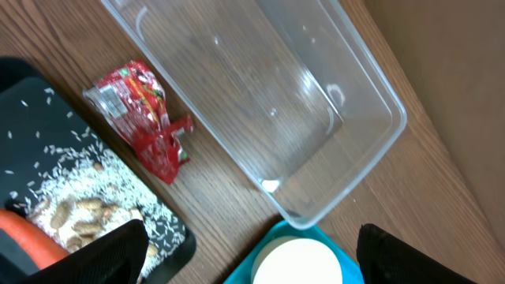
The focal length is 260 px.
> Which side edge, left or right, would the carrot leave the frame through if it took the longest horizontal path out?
right
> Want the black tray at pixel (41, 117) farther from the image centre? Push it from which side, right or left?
right
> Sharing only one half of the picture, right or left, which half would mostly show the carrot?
left
